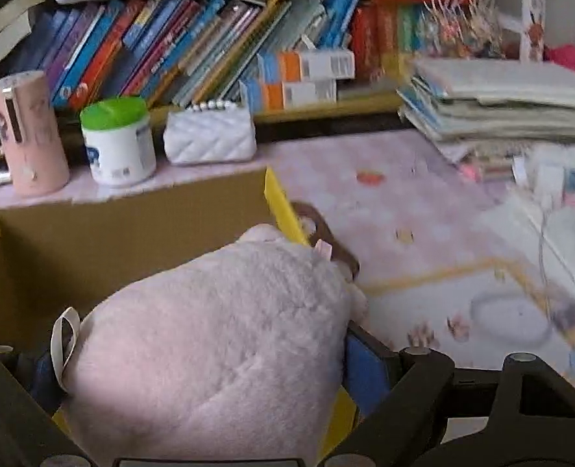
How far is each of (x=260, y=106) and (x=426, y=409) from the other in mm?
704

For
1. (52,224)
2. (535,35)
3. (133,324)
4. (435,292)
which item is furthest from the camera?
(535,35)

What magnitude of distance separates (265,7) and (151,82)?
8.69 inches

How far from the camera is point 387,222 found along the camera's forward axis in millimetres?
544

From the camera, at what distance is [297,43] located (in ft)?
2.477

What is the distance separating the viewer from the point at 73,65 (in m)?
0.688

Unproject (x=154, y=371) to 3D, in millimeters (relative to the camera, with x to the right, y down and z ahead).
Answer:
(-27, 30, 97)

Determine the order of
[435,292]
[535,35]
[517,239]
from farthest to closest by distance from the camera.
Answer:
1. [535,35]
2. [517,239]
3. [435,292]

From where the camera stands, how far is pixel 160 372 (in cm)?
9.8

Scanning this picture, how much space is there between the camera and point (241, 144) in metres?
0.653

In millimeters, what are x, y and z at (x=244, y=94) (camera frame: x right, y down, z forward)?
(-64, -219, 742)

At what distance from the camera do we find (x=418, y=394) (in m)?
0.082

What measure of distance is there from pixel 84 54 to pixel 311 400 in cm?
73.7

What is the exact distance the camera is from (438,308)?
16.77 inches

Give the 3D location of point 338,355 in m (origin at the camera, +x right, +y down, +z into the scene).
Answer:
(0.013, 0.030, 0.116)

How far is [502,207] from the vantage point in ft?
1.857

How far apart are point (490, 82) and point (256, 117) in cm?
35.3

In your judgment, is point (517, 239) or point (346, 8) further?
point (346, 8)

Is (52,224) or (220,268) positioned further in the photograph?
(52,224)

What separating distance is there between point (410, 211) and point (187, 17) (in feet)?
1.477

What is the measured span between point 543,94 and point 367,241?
32.6 centimetres

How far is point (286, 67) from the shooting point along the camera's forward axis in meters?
0.721

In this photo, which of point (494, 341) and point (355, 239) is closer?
point (494, 341)
